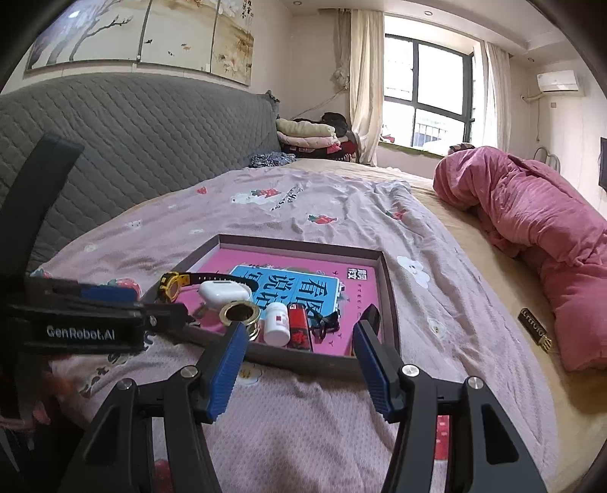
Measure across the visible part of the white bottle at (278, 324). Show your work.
Actual size ≈ 2.5 cm
Endpoints: (264, 324), (288, 324)
Size in pixels = 288 − 264 = 24 px
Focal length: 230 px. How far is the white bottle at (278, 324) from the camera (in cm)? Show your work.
Distance = focal length × actual size / size in pixels = 230 × 2.5 / 24 = 24.0 cm
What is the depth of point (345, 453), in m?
0.14
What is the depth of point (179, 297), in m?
0.30
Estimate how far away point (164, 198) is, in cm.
68.1
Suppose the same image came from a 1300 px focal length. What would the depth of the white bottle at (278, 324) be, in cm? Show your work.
Distance = focal length × actual size / size in pixels = 1300 × 2.5 / 24 = 135.4 cm
